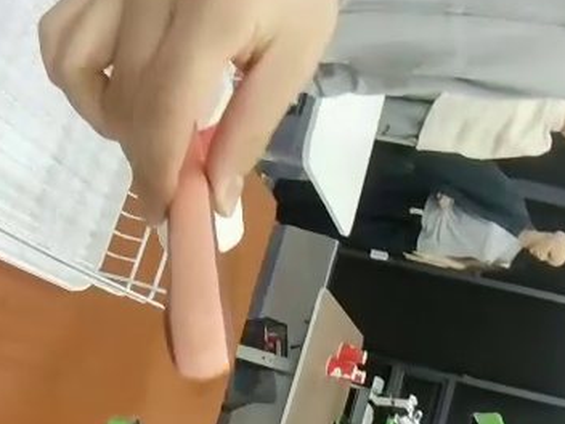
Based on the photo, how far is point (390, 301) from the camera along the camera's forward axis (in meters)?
4.858

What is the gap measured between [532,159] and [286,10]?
5056mm

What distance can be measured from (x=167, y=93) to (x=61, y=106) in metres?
0.394

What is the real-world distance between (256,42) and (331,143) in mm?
1149

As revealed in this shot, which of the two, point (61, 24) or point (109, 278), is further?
point (109, 278)

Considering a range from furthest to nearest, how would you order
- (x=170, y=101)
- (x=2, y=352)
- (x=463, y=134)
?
(x=463, y=134) > (x=2, y=352) > (x=170, y=101)

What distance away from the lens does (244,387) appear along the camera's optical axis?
246.5 cm

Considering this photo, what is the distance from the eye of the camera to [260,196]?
113.4 cm

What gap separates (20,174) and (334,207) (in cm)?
104.8

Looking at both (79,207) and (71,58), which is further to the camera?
(79,207)

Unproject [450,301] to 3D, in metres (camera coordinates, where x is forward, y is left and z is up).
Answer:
(4.721, -1.413, -0.736)

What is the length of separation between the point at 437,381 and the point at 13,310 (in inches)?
178.03

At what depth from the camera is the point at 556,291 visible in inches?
176.83

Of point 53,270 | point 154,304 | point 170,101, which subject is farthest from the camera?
point 154,304

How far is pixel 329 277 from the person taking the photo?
5.034 meters

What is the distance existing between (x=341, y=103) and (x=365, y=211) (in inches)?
60.62

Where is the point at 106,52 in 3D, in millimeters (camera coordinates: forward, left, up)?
(232, 73, 68)

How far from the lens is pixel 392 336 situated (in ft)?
15.671

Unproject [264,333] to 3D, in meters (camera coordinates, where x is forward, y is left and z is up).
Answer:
(2.426, 0.079, -0.511)

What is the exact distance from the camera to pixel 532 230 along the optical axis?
2568 millimetres

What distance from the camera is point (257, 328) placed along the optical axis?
2432 millimetres

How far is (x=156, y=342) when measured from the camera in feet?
2.730

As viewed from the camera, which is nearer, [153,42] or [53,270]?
[153,42]
